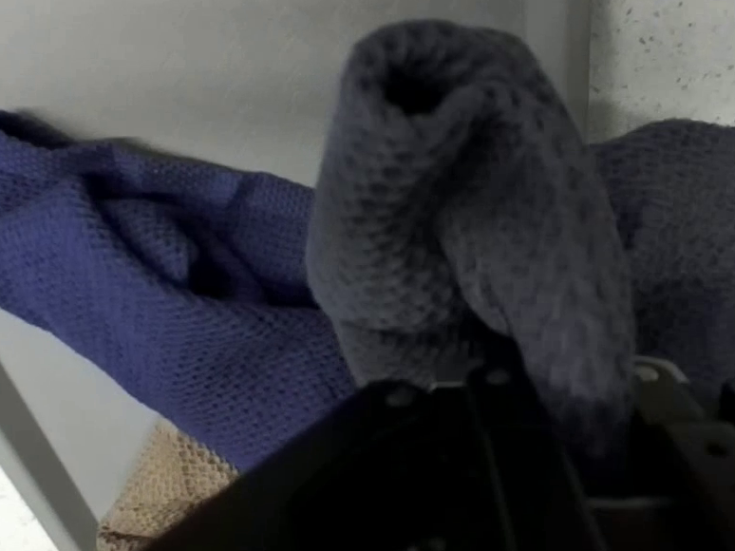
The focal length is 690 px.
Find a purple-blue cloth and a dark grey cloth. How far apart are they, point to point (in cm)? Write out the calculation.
Purple-blue cloth: pixel (131, 245), depth ≈ 25.6 cm
Dark grey cloth: pixel (609, 250), depth ≈ 11.9 cm
Offset across the image ≈ 13.6 cm
Depth offset = 25.6 − 11.9 = 13.7 cm
Distance = √(offset across the image² + depth offset²) = √(13.6² + 13.7²) = 19.3 cm
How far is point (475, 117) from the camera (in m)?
0.116
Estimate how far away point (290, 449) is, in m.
0.106
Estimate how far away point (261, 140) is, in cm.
28.7
